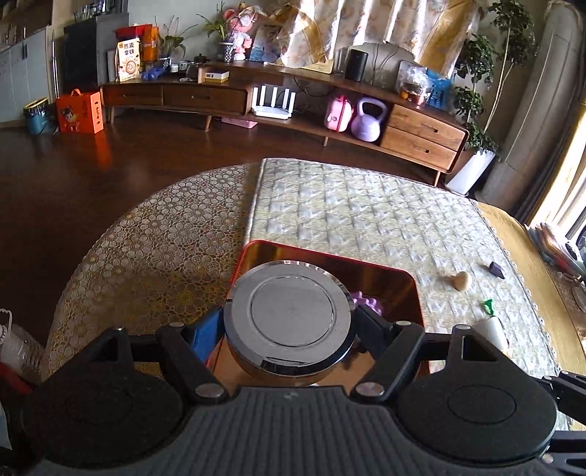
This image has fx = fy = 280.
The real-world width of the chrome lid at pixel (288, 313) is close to 0.059m.
